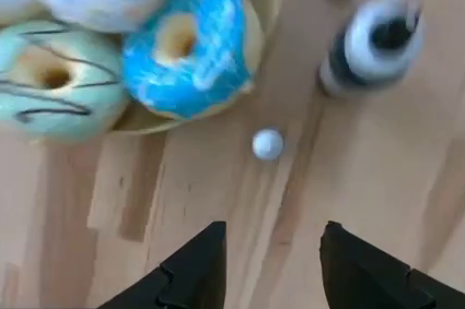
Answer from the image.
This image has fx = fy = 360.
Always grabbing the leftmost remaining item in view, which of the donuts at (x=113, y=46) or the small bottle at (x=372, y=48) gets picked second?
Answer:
the small bottle
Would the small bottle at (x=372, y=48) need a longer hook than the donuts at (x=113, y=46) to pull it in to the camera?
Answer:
no
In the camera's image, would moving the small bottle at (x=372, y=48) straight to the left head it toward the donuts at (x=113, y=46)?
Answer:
yes
